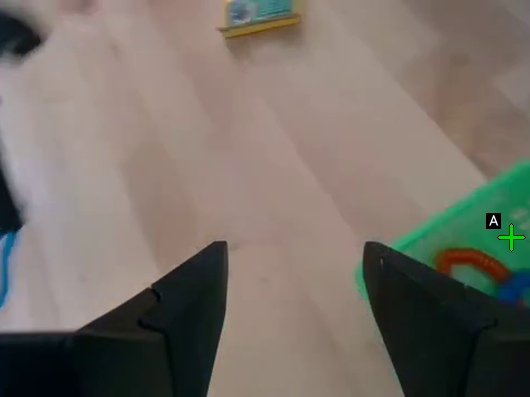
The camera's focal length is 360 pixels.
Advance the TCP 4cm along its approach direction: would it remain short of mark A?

yes

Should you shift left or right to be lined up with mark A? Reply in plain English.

I'm going with right.

